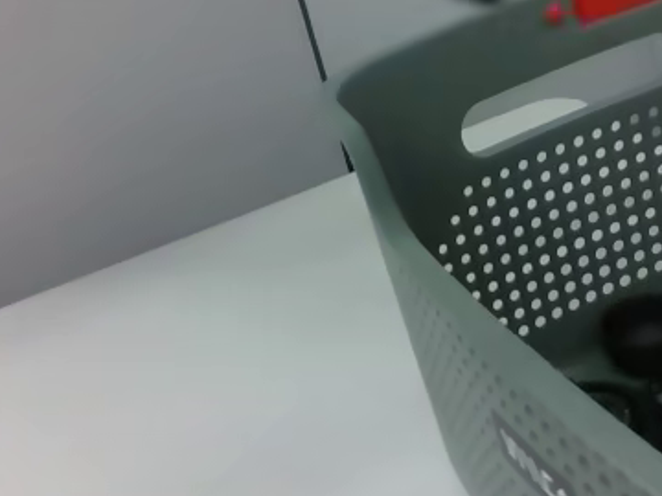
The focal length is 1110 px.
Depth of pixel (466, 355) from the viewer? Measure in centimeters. 37.5 cm
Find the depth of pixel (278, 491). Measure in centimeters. 54.4 cm
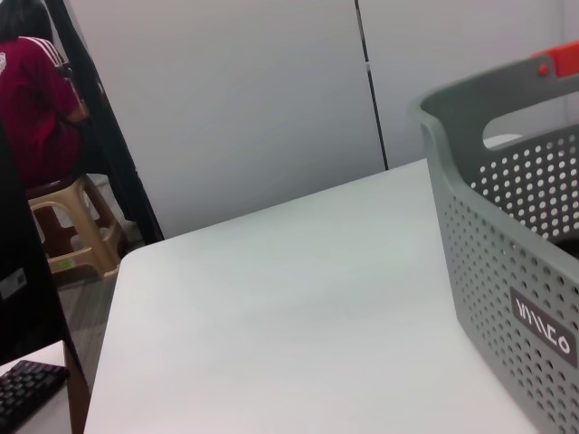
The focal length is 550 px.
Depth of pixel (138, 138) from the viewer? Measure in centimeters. 88.1 cm
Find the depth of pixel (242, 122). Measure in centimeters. 90.1 cm
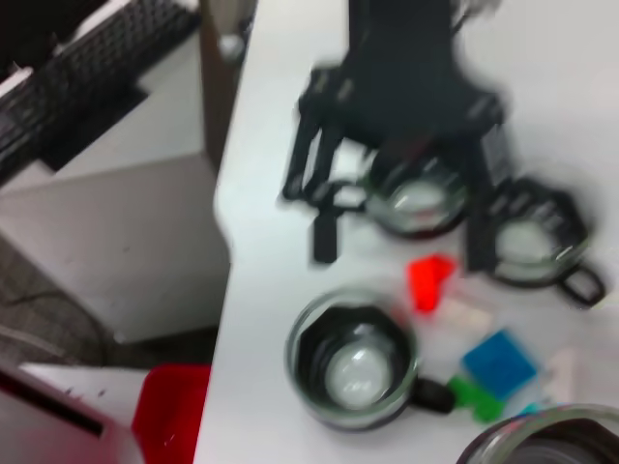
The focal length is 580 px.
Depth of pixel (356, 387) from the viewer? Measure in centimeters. 35.3 cm
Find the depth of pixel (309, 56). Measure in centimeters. 49.1 cm
